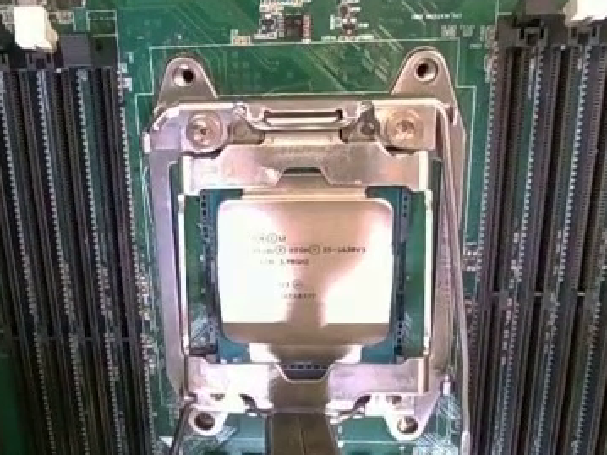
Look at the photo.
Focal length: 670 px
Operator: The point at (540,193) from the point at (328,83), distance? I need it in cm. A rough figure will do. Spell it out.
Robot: Six centimetres.
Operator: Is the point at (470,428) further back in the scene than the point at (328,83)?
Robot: Yep.
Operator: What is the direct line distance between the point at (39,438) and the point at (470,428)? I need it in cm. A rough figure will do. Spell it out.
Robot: Twelve centimetres.
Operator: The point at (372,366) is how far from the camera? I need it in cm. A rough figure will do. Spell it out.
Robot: Seventeen centimetres.
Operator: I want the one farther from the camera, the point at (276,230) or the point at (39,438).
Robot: The point at (39,438).
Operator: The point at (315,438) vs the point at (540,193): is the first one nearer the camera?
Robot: Yep.
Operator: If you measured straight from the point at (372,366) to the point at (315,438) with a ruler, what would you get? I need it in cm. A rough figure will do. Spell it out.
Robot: Four centimetres.
